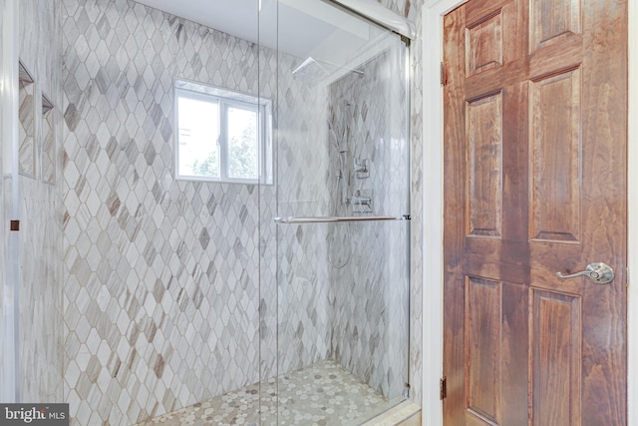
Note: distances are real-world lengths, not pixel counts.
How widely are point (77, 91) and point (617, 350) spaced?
273 centimetres

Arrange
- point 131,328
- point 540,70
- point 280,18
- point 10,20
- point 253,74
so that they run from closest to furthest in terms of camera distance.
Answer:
point 10,20, point 540,70, point 280,18, point 131,328, point 253,74

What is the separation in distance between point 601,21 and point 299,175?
1234 millimetres

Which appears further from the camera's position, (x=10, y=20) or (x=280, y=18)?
(x=280, y=18)

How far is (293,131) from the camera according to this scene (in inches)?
60.1

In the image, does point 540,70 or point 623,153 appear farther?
point 540,70

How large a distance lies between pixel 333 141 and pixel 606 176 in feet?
3.68

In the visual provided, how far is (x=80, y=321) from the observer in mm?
1787

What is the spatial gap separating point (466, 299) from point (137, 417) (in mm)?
2035

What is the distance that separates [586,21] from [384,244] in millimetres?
1232

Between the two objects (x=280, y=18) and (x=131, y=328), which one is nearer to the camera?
(x=280, y=18)

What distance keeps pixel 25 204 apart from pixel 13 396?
0.63 metres

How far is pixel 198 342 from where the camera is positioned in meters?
2.16

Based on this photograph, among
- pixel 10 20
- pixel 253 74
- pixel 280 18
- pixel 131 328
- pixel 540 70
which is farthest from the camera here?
pixel 253 74

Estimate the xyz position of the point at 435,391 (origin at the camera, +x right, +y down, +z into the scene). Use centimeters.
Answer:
(59, 90, 159)

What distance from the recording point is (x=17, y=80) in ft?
3.24

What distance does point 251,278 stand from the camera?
238cm

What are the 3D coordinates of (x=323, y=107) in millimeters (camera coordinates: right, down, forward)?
(24, -557, 1655)

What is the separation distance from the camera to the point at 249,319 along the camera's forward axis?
7.77 feet

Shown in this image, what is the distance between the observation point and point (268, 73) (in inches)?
60.3

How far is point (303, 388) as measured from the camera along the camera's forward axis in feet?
5.32

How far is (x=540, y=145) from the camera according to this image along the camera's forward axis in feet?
3.95

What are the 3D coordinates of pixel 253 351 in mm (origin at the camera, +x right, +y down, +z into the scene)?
(-494, 1049, 2377)
